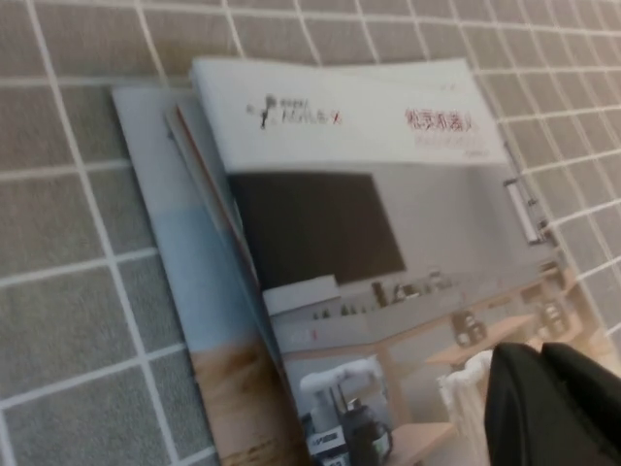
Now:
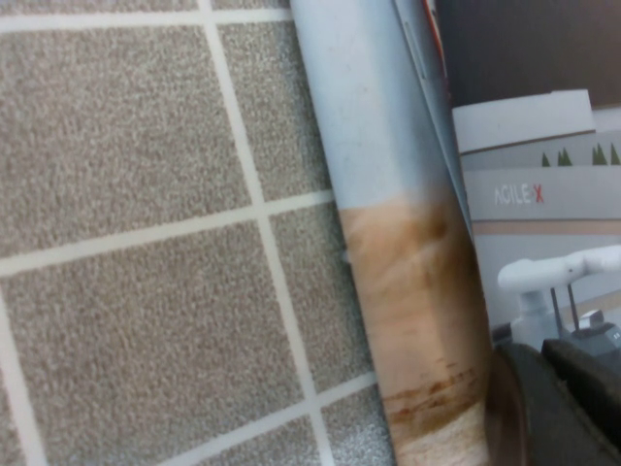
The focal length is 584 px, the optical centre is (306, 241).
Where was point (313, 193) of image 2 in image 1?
[175, 345]
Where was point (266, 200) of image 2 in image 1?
[146, 352]
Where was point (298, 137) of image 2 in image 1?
[165, 316]
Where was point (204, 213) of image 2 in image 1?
[110, 364]
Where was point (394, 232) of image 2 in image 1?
[223, 362]
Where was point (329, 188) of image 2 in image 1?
[184, 341]
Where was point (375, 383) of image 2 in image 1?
[216, 452]
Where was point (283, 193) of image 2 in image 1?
[156, 347]
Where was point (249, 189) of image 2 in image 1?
[136, 348]
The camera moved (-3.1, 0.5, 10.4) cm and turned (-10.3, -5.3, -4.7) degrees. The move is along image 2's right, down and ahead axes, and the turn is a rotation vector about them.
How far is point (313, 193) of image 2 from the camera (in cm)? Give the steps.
Same point in image 1: (175, 345)
Lens distortion: small
Without the rotation = (175, 345) rotated by (10.3, 5.3, 4.7) degrees = (229, 230)
Shift in x = 229 − 313 = -84 px
Pixels from centre = 229 − 306 = -77 px
Depth = (focal length × move right − pixels from centre × move ahead) / shift = (584 × (-3.1) − (-77) × 10.4) / (-84) = (-1810.4 − (-800.8)) / (-84) = -1009.6 / (-84) = 12.0 cm
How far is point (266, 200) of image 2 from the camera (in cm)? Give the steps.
Same point in image 1: (146, 352)
Lens distortion: small
Without the rotation = (146, 352) rotated by (10.3, 5.3, 4.7) degrees = (201, 234)
Shift in x = 201 − 266 = -65 px
Pixels from centre = 201 − 306 = -105 px
Depth = (focal length × move right − pixels from centre × move ahead) / shift = (584 × (-3.1) − (-105) × 10.4) / (-65) = (-1810.4 − (-1092)) / (-65) = -718.4 / (-65) = 11.1 cm
